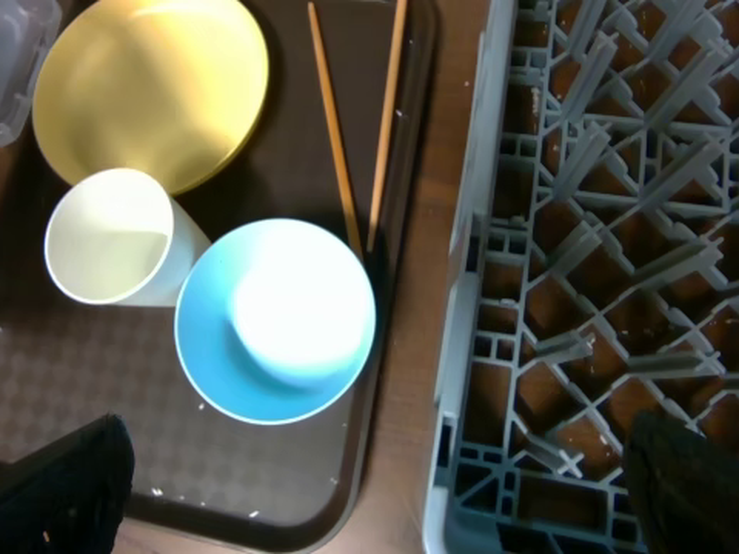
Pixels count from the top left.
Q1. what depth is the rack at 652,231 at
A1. 0.315m

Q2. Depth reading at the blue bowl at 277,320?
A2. 0.334m

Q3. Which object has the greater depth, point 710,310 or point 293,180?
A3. Point 293,180

